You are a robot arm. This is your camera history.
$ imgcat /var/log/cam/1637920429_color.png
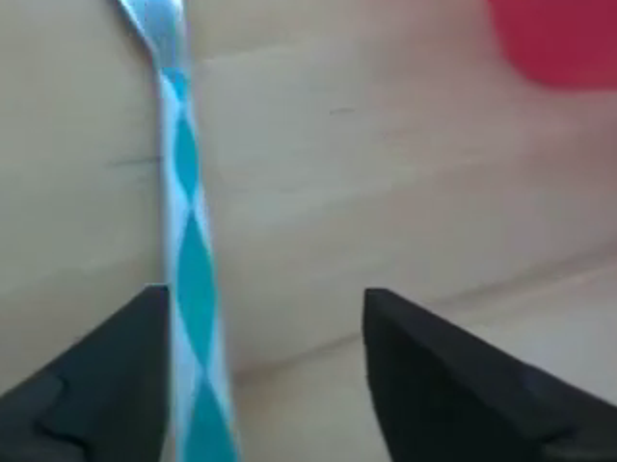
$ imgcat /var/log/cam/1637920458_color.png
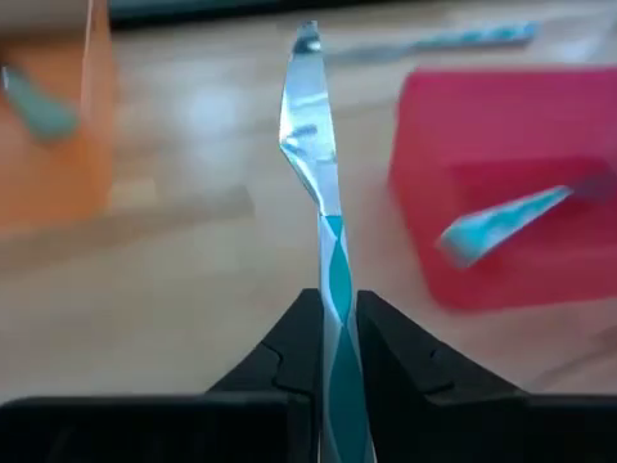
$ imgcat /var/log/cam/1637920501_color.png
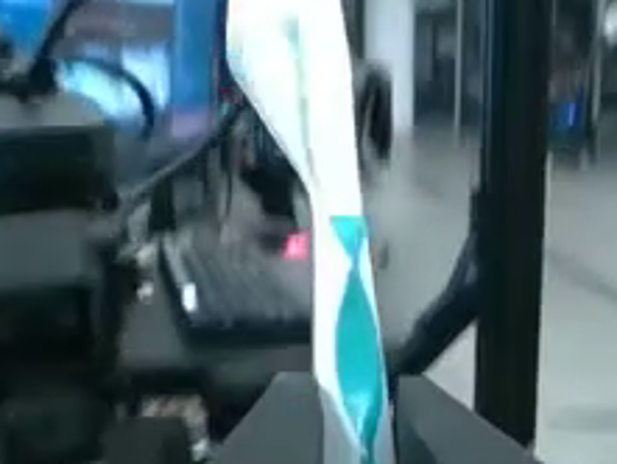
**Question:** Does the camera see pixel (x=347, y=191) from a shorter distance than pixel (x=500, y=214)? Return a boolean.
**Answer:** True

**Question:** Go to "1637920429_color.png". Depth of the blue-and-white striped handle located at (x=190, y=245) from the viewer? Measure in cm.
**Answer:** I'd say 14.1 centimetres.

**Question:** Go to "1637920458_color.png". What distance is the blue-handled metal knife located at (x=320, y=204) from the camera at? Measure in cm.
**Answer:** About 12.1 centimetres from the camera.

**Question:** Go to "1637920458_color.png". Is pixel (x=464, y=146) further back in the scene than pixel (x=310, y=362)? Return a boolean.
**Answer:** True

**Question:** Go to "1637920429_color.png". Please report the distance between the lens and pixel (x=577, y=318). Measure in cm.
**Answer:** Roughly 16.7 centimetres from the viewpoint.

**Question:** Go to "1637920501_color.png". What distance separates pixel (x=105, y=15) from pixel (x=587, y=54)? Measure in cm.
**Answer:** Looks like 490.1 centimetres.

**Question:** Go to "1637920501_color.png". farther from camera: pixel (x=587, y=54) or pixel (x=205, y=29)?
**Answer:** It would be pixel (x=587, y=54).

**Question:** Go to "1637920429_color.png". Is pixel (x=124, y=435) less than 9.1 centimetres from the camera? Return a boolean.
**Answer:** True

